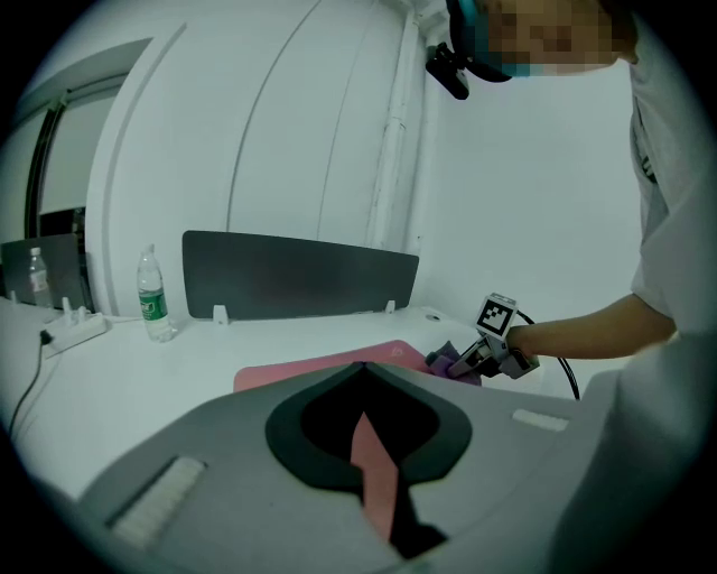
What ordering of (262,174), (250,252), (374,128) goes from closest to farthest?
(250,252) < (262,174) < (374,128)

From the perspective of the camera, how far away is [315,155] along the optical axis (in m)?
0.49

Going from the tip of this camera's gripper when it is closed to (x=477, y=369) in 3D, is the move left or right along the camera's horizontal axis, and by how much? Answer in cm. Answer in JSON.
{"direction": "right", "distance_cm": 23.6}

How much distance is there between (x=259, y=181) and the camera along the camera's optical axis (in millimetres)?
437

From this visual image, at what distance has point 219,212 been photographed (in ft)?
1.32

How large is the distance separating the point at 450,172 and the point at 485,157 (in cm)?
18.9

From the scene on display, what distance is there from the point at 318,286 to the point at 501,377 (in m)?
0.60

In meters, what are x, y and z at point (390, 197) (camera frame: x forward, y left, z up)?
(0.583, -0.111, 0.322)

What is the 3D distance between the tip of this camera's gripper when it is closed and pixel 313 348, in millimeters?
333

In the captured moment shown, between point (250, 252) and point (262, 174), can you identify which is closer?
point (250, 252)

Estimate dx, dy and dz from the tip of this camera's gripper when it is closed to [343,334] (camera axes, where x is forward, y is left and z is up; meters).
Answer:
(0.375, 0.059, -0.095)

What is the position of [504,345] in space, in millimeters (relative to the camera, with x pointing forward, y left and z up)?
(237, -256, -110)

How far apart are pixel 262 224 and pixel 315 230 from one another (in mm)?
181

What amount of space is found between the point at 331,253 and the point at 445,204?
0.66 meters

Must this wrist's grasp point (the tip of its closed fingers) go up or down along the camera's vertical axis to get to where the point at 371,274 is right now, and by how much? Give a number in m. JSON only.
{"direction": "up", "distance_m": 0.090}

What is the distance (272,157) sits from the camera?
43.1 cm

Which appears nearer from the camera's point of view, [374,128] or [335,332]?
[335,332]

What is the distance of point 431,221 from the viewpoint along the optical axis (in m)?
0.78

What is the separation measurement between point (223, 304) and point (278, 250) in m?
0.22

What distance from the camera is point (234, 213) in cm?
43.1

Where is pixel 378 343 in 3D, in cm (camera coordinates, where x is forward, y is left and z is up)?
(46.9, -5.0, -17.1)

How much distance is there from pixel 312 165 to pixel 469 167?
71.9cm

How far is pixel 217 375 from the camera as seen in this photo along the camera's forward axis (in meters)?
0.24

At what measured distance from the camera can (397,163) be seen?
22.43 inches

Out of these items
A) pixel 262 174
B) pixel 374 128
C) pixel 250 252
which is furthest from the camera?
pixel 374 128

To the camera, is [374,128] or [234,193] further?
[374,128]

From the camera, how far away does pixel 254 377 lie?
0.880ft
